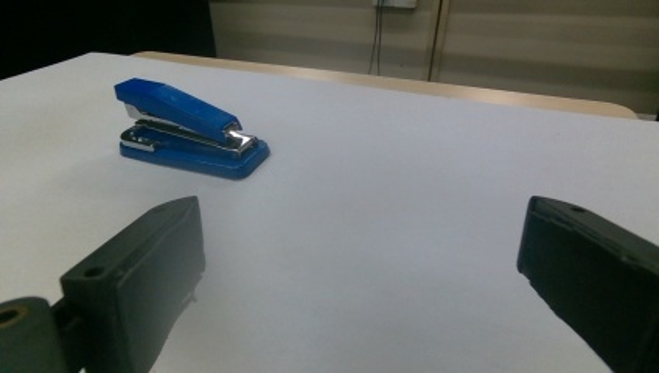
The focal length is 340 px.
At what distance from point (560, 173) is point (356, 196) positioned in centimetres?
15.8

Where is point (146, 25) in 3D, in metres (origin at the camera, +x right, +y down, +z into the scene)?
(-0.550, -0.484, 1.012)

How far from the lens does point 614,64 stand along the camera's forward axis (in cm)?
116.5

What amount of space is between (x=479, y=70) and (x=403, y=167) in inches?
50.53

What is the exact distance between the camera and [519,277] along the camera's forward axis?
0.183 meters

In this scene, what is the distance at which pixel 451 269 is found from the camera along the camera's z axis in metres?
0.189

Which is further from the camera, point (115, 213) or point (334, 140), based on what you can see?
point (334, 140)

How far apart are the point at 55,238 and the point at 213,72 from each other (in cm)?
32.2

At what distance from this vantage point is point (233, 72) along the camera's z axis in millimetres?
472

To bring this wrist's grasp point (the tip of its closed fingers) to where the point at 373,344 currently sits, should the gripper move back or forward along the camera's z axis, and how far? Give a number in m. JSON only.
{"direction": "forward", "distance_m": 0.044}

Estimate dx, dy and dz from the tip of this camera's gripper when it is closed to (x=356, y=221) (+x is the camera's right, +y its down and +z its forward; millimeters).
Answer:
(9, 17, 111)

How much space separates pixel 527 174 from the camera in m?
0.257

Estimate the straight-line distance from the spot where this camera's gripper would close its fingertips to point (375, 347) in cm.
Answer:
8.1

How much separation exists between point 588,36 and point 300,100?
1.276 metres

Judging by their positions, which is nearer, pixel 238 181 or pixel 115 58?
pixel 238 181

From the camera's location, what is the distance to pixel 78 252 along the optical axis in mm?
207

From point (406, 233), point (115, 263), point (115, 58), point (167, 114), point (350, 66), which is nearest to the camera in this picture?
point (115, 263)

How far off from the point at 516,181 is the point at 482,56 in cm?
126.2

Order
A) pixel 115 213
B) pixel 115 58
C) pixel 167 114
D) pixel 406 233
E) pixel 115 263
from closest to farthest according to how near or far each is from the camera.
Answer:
pixel 115 263 → pixel 406 233 → pixel 115 213 → pixel 167 114 → pixel 115 58

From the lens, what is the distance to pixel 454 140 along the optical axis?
0.990 ft

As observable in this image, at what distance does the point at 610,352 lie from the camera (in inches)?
2.59

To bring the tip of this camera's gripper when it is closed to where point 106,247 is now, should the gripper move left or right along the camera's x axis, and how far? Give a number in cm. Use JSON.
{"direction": "left", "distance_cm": 5.2}

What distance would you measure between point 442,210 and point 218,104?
276mm

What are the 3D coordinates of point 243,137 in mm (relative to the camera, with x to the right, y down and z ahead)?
(-70, -40, 276)

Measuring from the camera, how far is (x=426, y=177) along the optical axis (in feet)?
0.848

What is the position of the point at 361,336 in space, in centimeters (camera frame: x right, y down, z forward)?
(1.5, 7.1, 16.0)

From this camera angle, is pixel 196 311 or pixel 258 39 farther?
pixel 258 39
